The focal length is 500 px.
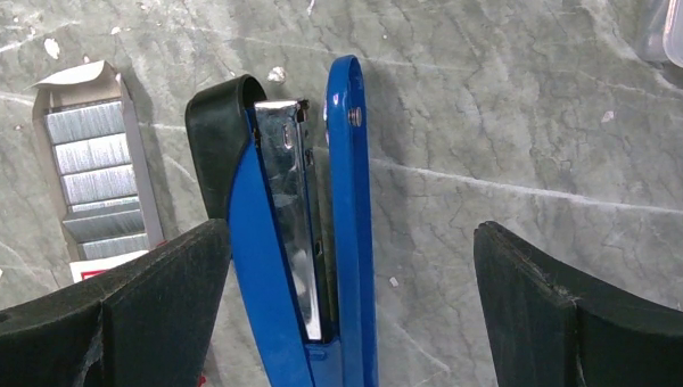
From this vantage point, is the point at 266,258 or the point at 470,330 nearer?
the point at 266,258

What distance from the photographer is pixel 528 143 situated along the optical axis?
191 millimetres

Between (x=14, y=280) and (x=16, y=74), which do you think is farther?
(x=14, y=280)

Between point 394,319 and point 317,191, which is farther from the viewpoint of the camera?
point 394,319

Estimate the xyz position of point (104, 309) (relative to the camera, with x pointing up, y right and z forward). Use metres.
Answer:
(-0.019, -0.039, 0.085)

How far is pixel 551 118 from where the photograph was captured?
18.7 cm

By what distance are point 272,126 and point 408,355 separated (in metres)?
0.12

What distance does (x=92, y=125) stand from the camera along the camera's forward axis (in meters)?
0.20

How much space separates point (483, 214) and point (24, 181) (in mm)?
198

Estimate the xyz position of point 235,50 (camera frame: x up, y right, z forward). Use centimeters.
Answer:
(5.7, -4.2, 19.8)

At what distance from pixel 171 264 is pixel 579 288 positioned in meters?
0.08

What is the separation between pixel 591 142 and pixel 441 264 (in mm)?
77

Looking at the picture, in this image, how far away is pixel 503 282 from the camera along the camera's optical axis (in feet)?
0.38

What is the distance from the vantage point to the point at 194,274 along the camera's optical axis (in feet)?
0.41

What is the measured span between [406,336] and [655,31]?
0.15 metres

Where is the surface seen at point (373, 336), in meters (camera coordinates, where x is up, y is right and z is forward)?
(-0.060, 0.014, 0.211)

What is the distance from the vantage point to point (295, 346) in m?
0.19

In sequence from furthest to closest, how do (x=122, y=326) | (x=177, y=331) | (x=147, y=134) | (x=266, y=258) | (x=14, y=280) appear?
(x=14, y=280)
(x=147, y=134)
(x=266, y=258)
(x=177, y=331)
(x=122, y=326)

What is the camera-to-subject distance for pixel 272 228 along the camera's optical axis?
0.600 feet

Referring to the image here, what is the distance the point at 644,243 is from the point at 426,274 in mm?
89

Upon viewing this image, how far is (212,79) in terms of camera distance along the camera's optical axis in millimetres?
201

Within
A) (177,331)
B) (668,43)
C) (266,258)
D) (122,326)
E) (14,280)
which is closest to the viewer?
(122,326)

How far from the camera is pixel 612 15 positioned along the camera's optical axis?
0.579ft
